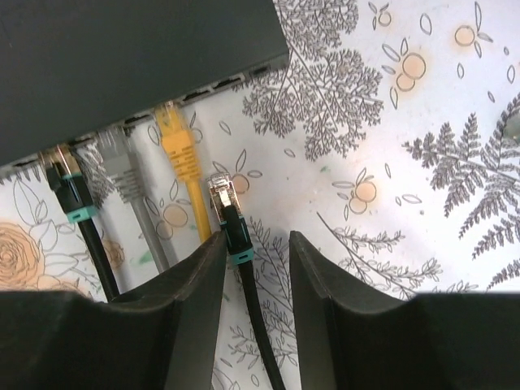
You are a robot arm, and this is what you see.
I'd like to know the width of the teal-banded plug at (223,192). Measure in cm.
1.1 centimetres
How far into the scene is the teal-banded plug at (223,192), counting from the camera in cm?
15.3 centimetres
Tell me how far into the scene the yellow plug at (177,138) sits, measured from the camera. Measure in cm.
13.8 centimetres
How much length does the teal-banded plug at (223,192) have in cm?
4.5 centimetres
